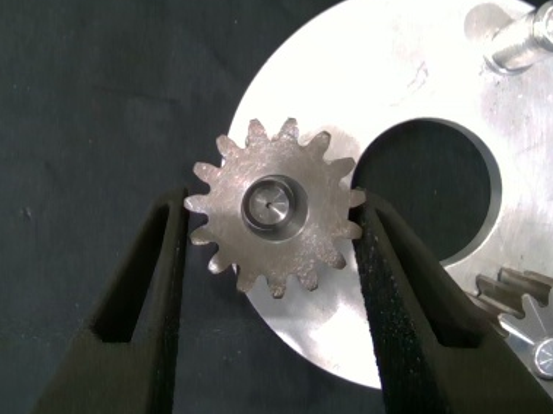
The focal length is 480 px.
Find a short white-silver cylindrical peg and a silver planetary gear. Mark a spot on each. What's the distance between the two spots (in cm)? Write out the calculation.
Short white-silver cylindrical peg: at (544, 34), depth ≈ 12.7 cm
Silver planetary gear: at (279, 200), depth ≈ 11.8 cm
Offset across the image ≈ 8.6 cm
Depth offset = 12.7 − 11.8 = 0.9 cm
Distance = √(offset across the image² + depth offset²) = √(8.6² + 0.9²) = 8.6 cm
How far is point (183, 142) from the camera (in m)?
0.163
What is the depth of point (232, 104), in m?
0.161
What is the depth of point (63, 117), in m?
0.163
